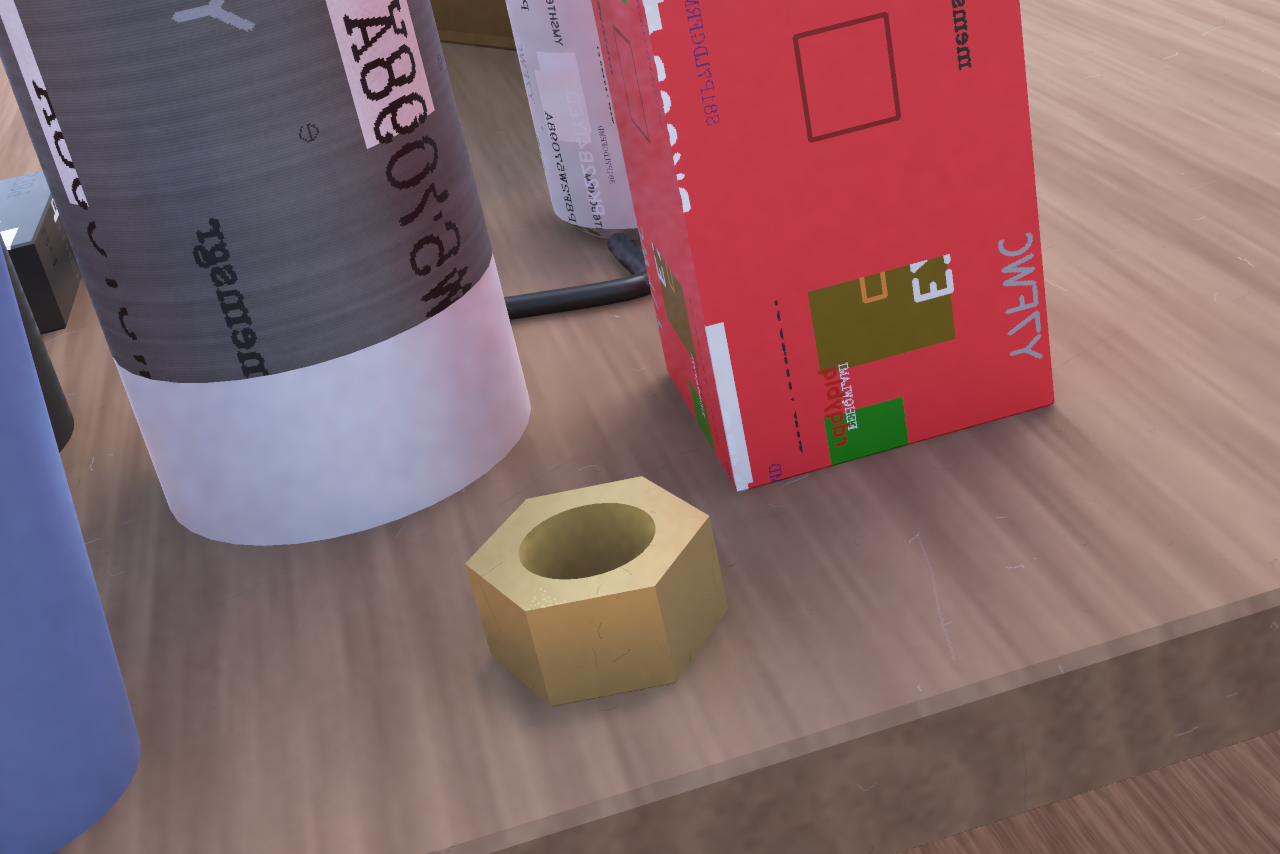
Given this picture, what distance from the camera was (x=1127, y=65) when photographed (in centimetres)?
53.3

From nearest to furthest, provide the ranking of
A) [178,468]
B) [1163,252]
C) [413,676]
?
[413,676]
[178,468]
[1163,252]

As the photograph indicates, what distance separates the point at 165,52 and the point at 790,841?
0.595ft

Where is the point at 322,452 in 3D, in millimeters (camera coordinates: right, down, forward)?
(-66, 5, 348)

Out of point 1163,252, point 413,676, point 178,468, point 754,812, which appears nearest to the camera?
point 754,812

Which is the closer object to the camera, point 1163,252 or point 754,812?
point 754,812

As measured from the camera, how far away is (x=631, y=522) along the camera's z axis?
0.306 meters

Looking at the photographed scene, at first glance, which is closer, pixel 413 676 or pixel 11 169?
pixel 413 676

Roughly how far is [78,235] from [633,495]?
0.130 meters

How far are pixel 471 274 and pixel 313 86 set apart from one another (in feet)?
0.192

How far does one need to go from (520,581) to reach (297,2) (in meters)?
0.118

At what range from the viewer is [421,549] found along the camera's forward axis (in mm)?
346

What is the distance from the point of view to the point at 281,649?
32.2 centimetres

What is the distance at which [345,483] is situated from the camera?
0.352m

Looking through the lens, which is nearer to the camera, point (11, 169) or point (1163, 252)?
point (1163, 252)

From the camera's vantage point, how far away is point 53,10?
309mm

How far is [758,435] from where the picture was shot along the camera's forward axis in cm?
33.6

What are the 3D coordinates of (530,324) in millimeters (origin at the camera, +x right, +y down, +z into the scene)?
(-29, -27, 440)

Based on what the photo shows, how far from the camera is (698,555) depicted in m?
0.292

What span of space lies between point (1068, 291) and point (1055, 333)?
22 mm

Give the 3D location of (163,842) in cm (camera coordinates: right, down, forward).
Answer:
(-7.9, 6.9, 27.6)

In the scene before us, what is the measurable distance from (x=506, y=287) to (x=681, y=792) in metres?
0.228

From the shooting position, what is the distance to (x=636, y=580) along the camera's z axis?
0.921 feet
